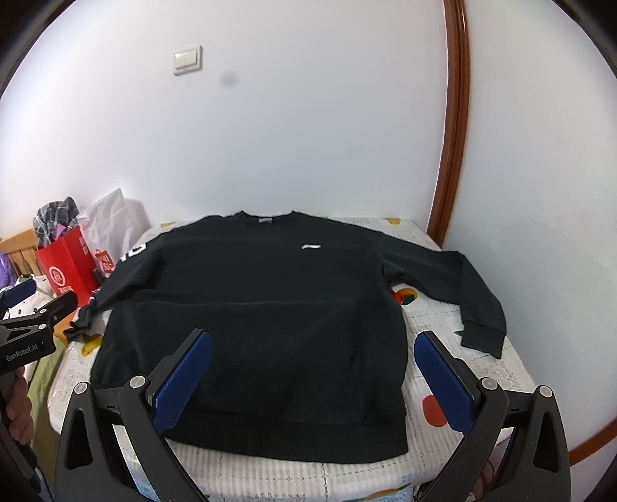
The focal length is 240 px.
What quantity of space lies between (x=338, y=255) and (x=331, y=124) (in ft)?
1.226

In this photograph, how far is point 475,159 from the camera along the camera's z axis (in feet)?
1.753

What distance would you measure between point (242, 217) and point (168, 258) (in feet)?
0.834

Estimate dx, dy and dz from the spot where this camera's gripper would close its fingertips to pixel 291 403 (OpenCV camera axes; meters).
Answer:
(-0.027, 0.140, 0.130)

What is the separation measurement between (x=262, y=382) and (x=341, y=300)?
0.652 ft

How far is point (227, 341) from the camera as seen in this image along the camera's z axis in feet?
1.083

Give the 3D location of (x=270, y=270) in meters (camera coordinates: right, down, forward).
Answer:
(-0.088, 0.018, 0.490)

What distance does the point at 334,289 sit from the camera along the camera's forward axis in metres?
0.441

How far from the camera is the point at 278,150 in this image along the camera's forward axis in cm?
61.6

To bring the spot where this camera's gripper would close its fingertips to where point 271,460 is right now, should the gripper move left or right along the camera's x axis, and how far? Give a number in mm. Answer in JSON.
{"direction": "left", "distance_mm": 49}

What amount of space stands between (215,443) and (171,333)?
19.5 centimetres

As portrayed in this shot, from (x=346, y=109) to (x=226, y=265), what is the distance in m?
0.521

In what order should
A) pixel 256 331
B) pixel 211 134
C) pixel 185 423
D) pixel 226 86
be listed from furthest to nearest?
pixel 211 134, pixel 226 86, pixel 256 331, pixel 185 423

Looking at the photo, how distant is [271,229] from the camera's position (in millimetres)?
638

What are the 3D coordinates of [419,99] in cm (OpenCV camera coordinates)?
(32.4, -49.3, 54.4)

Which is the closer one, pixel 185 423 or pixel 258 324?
pixel 185 423

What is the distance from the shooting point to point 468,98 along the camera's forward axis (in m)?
0.480

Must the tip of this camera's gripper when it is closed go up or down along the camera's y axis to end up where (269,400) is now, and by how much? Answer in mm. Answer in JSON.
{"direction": "down", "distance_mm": 136}

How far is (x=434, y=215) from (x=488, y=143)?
333 millimetres

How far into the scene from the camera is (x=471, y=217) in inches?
23.62

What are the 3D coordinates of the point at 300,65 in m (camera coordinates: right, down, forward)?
(-0.031, -0.530, 0.480)

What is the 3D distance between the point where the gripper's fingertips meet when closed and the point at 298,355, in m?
0.213

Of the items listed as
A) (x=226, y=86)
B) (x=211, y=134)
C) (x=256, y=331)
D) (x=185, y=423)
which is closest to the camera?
(x=185, y=423)

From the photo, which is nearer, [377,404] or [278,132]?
[377,404]

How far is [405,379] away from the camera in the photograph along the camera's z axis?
299 millimetres

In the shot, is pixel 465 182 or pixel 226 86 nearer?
pixel 226 86

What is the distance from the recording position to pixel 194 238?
0.562 meters
